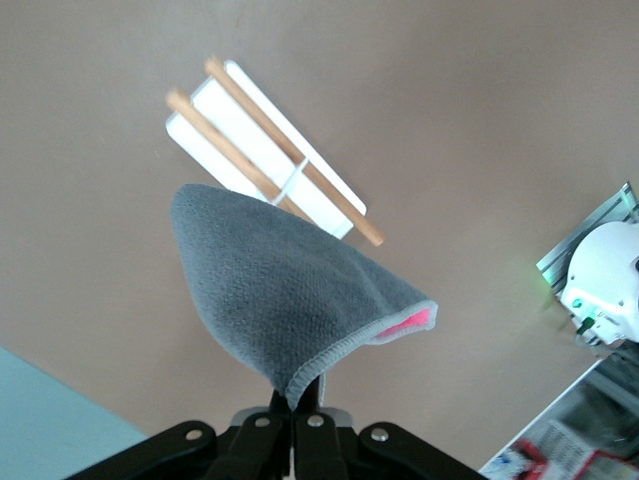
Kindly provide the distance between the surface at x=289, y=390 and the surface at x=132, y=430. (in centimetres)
Approx. 48.0 cm
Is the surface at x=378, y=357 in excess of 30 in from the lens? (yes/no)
No
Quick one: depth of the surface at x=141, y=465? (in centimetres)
Approx. 9.5 cm
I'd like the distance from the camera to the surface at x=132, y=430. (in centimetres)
Approx. 49.8 cm
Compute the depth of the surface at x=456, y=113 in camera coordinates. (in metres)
Approx. 0.498 m
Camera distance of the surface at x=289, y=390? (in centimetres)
Approx. 12.7 cm
